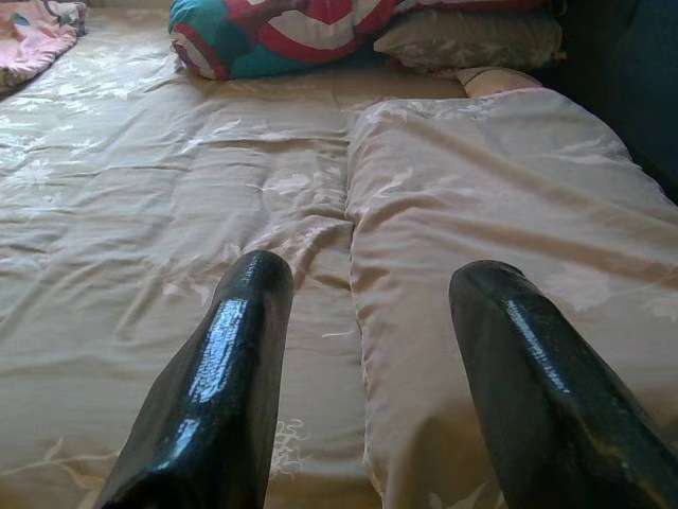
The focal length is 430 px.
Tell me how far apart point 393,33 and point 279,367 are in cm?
91.1

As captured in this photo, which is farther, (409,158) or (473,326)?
(409,158)

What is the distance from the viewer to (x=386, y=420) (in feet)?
1.05

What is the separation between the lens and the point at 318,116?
0.82 meters

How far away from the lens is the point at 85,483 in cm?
35.6

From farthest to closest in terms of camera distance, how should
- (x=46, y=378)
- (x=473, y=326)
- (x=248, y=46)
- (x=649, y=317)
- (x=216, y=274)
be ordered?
(x=248, y=46) → (x=216, y=274) → (x=46, y=378) → (x=649, y=317) → (x=473, y=326)

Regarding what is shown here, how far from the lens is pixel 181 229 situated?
1.908ft

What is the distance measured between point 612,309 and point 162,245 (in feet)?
1.64

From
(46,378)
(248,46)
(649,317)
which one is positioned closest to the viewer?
(649,317)

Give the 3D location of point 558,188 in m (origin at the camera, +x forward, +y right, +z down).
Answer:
(0.465, 0.233, -0.072)

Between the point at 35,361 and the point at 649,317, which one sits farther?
the point at 35,361

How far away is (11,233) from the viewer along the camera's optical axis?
567mm

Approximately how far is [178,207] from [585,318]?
526mm

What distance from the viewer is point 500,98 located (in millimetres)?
657

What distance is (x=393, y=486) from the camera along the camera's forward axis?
0.978 feet

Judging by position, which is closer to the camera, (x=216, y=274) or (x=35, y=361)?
(x=35, y=361)

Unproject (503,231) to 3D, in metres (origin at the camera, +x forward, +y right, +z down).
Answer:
(0.418, 0.156, -0.023)

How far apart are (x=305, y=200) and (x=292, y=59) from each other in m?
0.43

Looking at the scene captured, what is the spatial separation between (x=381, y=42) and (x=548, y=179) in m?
0.54

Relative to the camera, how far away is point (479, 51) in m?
0.89

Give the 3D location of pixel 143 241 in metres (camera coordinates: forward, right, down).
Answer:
(0.563, -0.262, -0.018)

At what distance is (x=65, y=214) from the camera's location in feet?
1.97

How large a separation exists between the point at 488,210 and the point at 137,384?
0.39 metres
